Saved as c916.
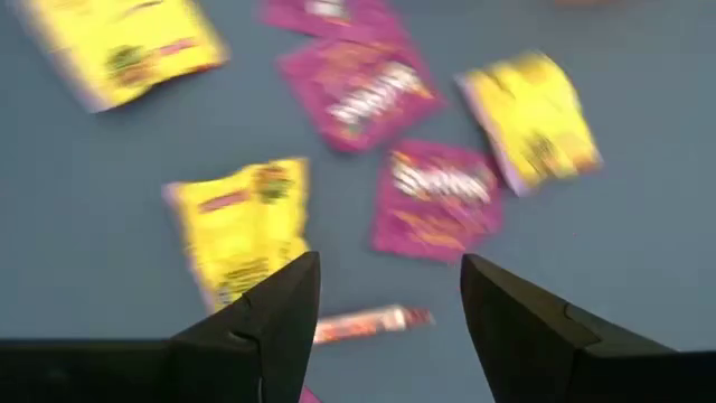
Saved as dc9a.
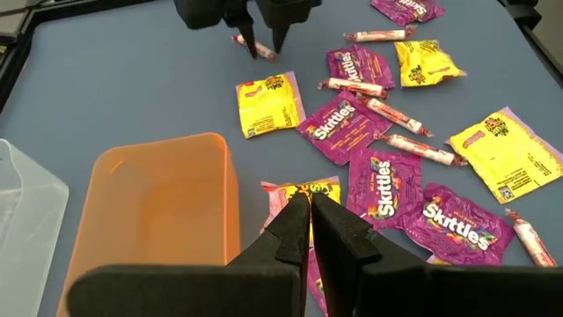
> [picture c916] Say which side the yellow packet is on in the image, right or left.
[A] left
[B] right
A
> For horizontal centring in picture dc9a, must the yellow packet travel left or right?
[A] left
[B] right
A
